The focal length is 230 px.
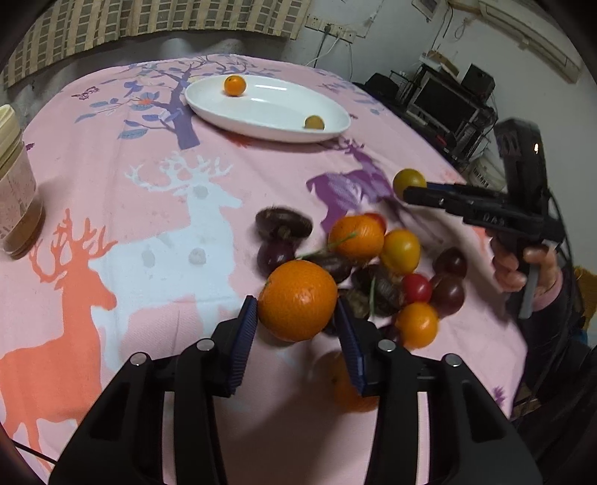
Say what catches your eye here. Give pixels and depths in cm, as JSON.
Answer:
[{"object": "large orange", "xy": [297, 300], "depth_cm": 10.5}]

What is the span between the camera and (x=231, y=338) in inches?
3.13

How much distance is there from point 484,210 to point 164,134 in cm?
33.4

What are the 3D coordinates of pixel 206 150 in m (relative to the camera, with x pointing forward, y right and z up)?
(0.217, -0.095, 0.102)

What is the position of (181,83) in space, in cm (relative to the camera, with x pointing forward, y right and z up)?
(31.6, -21.8, 31.1)

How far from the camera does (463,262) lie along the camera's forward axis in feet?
0.64

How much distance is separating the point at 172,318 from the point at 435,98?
1.76 m

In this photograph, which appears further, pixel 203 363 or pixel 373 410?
pixel 373 410

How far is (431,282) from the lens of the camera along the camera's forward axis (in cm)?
18.0

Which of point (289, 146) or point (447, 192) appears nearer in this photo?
point (447, 192)

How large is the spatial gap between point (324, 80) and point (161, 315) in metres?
0.75

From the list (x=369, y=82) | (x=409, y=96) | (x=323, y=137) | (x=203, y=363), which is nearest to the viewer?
(x=203, y=363)

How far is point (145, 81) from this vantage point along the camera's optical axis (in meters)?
0.29

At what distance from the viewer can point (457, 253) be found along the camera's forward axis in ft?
0.64

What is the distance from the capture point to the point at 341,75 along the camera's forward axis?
109.5 centimetres

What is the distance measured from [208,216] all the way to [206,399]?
0.15 m

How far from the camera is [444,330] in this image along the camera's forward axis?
0.17 m

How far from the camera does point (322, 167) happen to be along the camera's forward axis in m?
0.26
